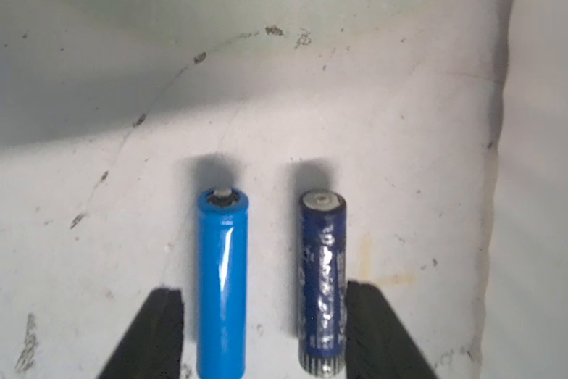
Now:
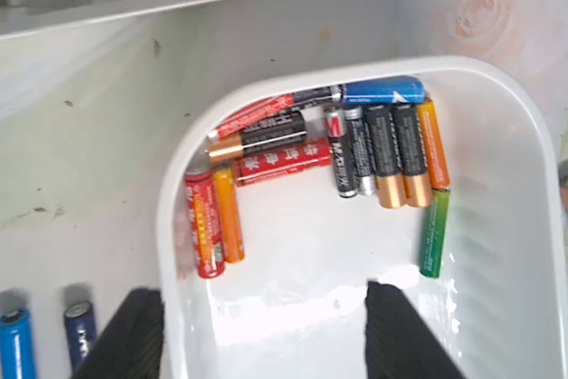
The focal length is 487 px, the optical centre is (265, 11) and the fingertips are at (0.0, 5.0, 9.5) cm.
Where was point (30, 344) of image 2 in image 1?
[245, 245]
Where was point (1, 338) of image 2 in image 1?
[205, 228]
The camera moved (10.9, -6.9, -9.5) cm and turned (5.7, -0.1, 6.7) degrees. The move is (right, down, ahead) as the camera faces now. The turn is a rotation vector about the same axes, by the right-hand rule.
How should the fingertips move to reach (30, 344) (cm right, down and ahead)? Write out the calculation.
Match in image 1: (245, 245)
Lens distortion: small
Corrected for the turn = (245, 245) rotated by (-5.7, 0.1, -6.7) degrees = (277, 308)
Disparity in x = 277 - 30 = 247 px
Pixels from centre = 277 - 265 = 12 px
Depth = (focal length × move right - pixels from centre × move ahead) / disparity = (487 × 10.9 - 12 × (-9.5)) / 247 = (5308.3 - (-114)) / 247 = 5422.3 / 247 = 22.0 cm
Right of the camera ≈ -10.5 cm
Down from the camera ≈ 14.1 cm
Offset = (right, down, depth) - fingertips = (-10.5, 14.1, 22.0) - (0.0, 5.0, 9.5) = (-10.5, 9.1, 12.5) cm
Would closing now pinch that exact spot? no
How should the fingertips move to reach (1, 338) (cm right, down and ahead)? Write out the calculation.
Match in image 1: (205, 228)
Lens distortion: small
Corrected for the turn = (205, 228) rotated by (-5.7, 0.1, -6.7) degrees = (233, 295)
Disparity in x = 233 - 1 = 232 px
Pixels from centre = 233 - 265 = -32 px
Depth = (focal length × move right - pixels from centre × move ahead) / disparity = (487 × 10.9 - (-32) × (-9.5)) / 232 = (5308.3 - 304) / 232 = 5004.3 / 232 = 21.6 cm
Right of the camera ≈ -11.7 cm
Down from the camera ≈ 13.5 cm
Offset = (right, down, depth) - fingertips = (-11.7, 13.5, 21.6) - (0.0, 5.0, 9.5) = (-11.7, 8.5, 12.1) cm
Would closing now pinch that exact spot? no
